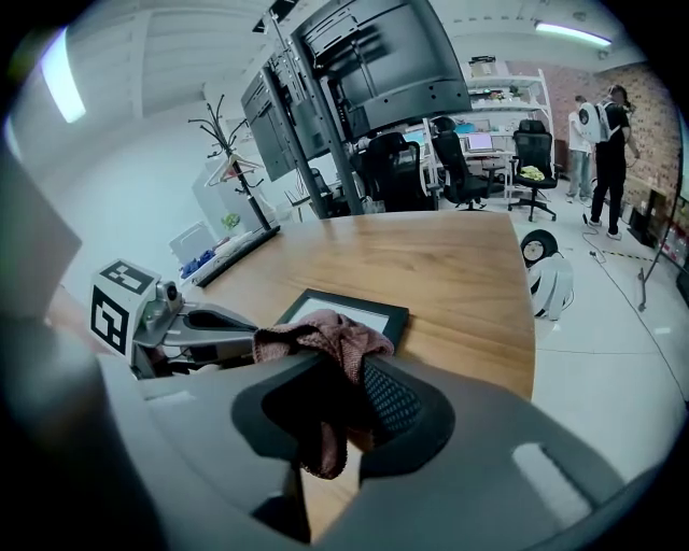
Question: Based on this photo, what's the distance between the point at (262,224) and the pinkish-brown cloth at pixel (323,337)? Tell me briefly.
Answer: roughly 124.8 cm

Question: Roughly how far is the point at (265,270) from the point at (318,151) in the actual scene? Answer in a sentence.
Answer: My estimate is 61.1 cm.

Question: How far from the camera would you say the point at (262,224) is? Tell me briefly.
Answer: 110.7 cm.

